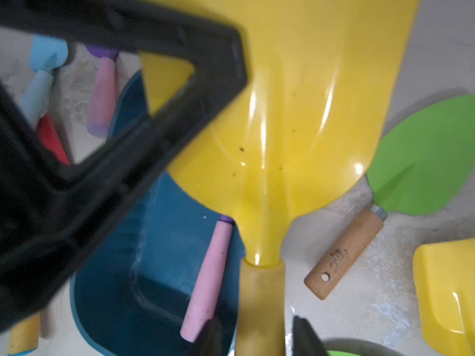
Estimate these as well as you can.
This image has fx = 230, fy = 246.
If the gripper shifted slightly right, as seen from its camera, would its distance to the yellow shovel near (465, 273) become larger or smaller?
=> smaller
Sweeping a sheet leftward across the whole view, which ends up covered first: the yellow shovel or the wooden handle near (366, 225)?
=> the yellow shovel
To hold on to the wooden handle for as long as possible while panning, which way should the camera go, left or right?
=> right
